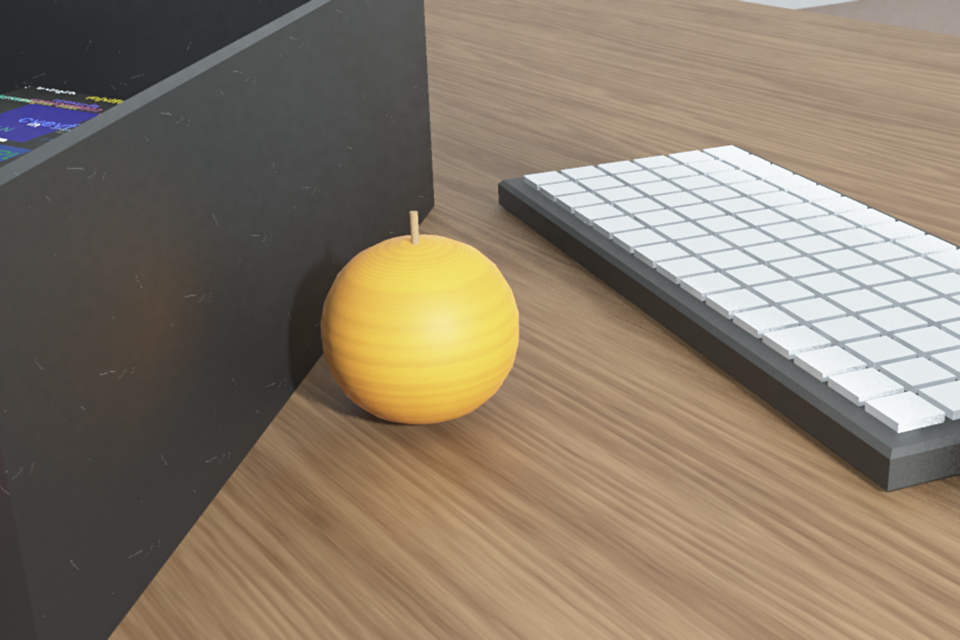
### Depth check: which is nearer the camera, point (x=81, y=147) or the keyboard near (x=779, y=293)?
Point (x=81, y=147) is closest.

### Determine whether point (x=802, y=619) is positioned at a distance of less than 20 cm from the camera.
No

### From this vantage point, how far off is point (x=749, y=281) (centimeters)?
The camera is 49.7 cm from point (x=749, y=281).

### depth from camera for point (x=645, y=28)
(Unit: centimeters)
Maybe 105.4 cm.

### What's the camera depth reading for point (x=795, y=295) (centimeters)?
Roughly 48.2 cm from the viewpoint.

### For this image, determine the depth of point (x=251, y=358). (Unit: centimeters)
It's 42.2 cm away.

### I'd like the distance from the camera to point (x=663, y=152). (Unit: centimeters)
Point (x=663, y=152) sits about 72.4 cm away.

